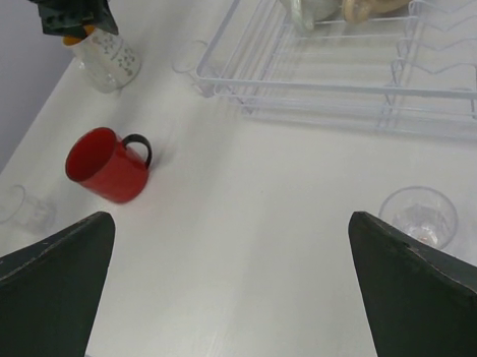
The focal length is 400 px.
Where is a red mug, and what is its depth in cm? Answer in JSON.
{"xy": [114, 183], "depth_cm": 55.6}
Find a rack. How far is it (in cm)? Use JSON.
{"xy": [465, 64], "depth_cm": 47.9}
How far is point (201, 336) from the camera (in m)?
0.442
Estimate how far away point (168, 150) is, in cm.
61.7
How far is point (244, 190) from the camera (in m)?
0.518
